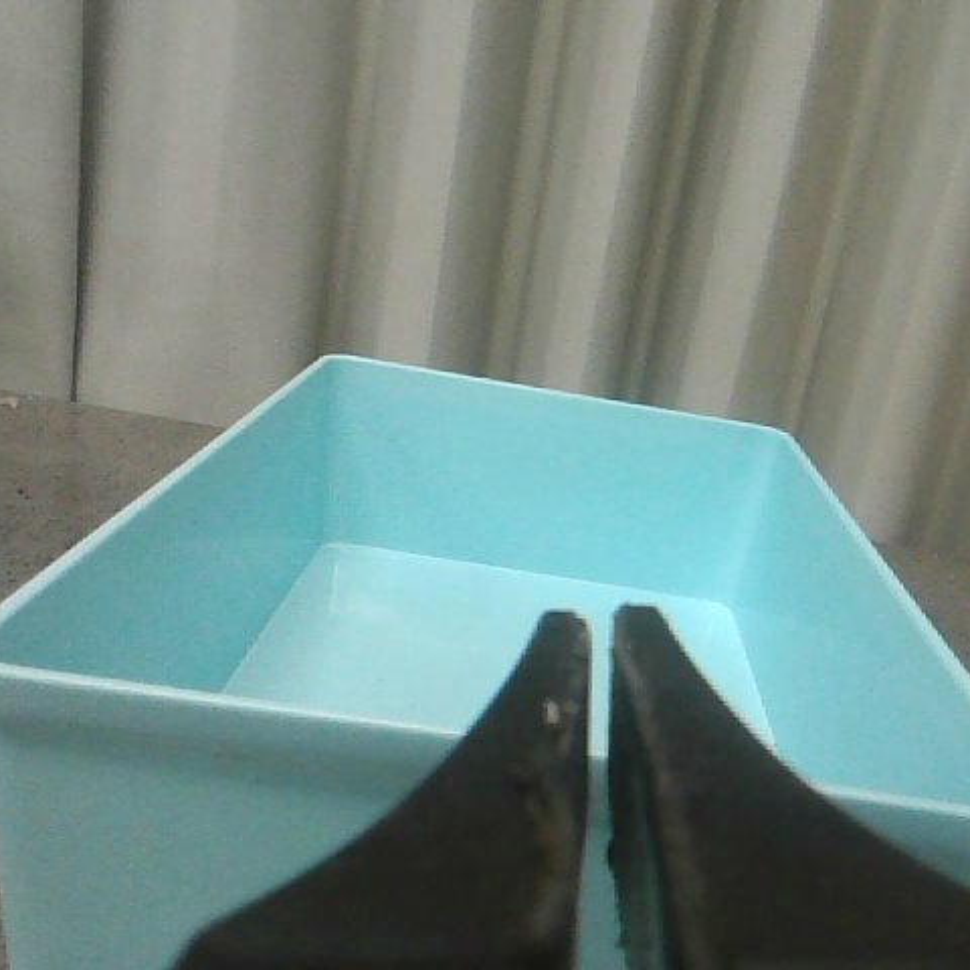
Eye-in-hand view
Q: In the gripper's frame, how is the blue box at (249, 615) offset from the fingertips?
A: 136 mm left / 133 mm down / 257 mm forward
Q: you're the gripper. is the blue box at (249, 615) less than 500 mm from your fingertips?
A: yes
